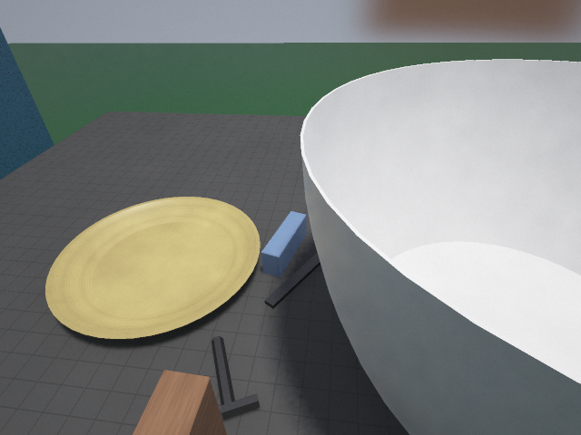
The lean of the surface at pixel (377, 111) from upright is 9°.
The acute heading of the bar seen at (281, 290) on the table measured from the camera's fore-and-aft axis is 40°.
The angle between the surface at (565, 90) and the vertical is 5°.
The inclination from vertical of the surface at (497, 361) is 4°.
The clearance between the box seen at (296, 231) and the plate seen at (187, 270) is 0.003 meters.
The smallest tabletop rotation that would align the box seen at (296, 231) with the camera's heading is 24°.
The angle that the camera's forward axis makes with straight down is 54°.
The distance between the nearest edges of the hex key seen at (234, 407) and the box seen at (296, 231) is 0.064 meters.
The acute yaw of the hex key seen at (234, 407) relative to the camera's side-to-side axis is 72°.
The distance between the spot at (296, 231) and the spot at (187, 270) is 0.091 meters.
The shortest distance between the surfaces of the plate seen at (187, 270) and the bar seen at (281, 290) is 0.019 meters.
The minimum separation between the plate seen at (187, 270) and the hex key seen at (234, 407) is 0.015 meters.
